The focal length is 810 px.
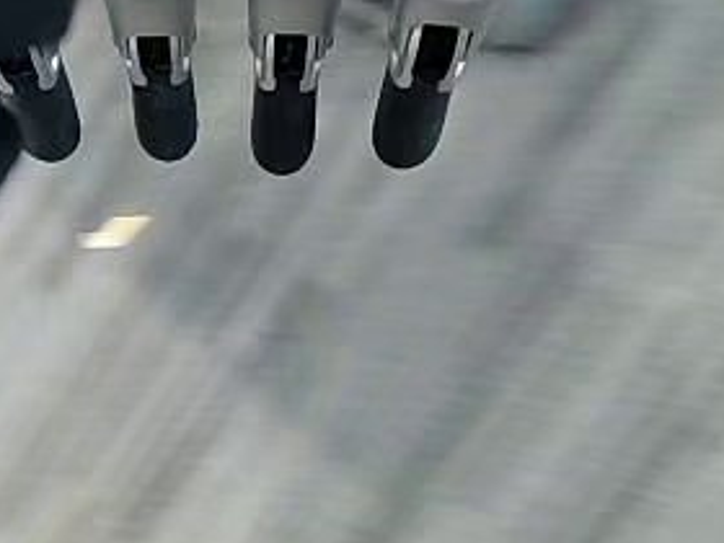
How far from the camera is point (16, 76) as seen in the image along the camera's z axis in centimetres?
14.3

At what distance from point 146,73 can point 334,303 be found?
51.7cm

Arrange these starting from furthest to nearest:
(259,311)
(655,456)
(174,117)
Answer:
(259,311)
(655,456)
(174,117)

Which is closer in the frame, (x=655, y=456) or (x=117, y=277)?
(x=655, y=456)

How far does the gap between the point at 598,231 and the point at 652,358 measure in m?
0.10

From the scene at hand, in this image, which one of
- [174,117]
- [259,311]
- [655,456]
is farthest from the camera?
[259,311]

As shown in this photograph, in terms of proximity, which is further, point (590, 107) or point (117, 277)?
point (117, 277)

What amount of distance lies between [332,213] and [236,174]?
0.392 feet

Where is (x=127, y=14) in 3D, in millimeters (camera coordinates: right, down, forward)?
(-46, -51, 160)

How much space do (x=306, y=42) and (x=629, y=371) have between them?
464 mm

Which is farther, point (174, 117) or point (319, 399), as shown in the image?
point (319, 399)

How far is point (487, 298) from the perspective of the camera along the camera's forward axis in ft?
2.08

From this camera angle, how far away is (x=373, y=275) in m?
0.68

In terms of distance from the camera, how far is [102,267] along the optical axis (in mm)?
828

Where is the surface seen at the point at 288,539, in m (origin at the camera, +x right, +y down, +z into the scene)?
(-0.060, 0.223, 0.663)

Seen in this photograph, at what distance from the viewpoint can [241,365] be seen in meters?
0.72

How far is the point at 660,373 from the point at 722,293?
0.06m

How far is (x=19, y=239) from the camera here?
0.90 meters

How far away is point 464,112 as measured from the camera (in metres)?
0.69

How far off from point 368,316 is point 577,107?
216 millimetres

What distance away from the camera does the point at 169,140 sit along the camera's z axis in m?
0.21

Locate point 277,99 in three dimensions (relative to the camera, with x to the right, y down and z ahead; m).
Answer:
(-0.020, -0.040, 0.191)

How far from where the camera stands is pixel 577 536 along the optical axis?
1.859 feet
